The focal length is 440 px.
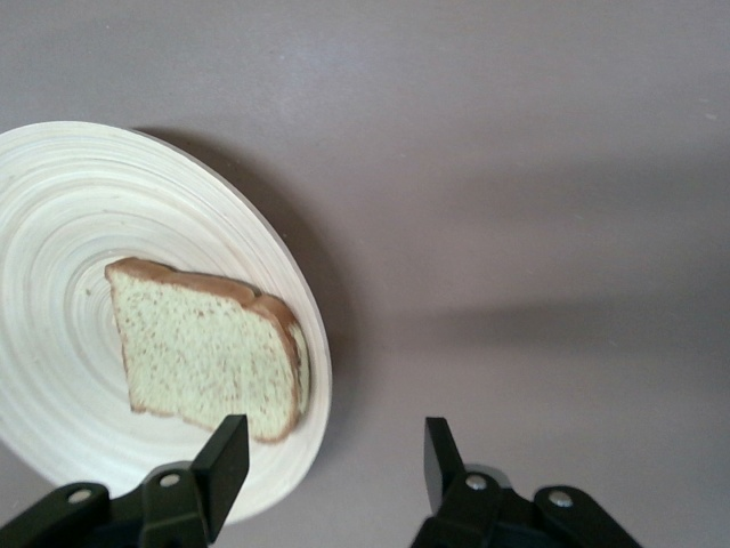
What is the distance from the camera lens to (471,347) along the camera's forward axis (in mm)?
291

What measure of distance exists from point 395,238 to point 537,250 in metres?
0.086

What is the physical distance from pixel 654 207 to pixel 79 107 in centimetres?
36.0

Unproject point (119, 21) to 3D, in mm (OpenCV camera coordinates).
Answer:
(-151, -155, 266)

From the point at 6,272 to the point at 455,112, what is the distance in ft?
1.066

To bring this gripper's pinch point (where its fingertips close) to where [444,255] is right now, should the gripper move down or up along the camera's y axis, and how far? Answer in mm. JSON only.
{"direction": "up", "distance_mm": 73}

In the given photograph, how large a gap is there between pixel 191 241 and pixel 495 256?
0.191 meters

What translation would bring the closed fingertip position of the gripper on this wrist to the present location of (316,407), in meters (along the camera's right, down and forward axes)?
(-0.022, 0.024, 0.117)

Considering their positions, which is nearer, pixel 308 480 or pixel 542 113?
pixel 542 113

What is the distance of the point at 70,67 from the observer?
28.0 centimetres

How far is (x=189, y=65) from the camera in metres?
0.266

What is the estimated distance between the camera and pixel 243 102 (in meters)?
0.267

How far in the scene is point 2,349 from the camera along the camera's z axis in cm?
33.1

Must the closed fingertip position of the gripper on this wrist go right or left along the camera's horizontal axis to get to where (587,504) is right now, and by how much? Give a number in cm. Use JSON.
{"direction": "right", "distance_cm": 6.2}

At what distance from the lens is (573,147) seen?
24.1 centimetres

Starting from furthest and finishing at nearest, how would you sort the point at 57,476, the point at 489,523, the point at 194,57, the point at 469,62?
the point at 57,476
the point at 194,57
the point at 469,62
the point at 489,523

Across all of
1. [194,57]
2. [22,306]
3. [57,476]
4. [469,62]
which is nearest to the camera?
[469,62]

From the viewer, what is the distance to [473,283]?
27.7 cm

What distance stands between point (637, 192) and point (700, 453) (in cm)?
18.1

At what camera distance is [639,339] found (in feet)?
0.881

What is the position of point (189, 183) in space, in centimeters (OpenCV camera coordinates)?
(-10.2, -5.3, 25.2)

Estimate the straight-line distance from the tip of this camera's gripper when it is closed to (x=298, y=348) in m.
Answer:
0.103

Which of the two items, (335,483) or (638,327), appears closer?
(638,327)

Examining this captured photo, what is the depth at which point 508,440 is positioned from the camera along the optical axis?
30.8 cm

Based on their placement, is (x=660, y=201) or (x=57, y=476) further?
(x=57, y=476)

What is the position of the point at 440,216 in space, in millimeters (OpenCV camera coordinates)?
(44, -36, 267)

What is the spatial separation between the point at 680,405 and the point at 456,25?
26.7 centimetres
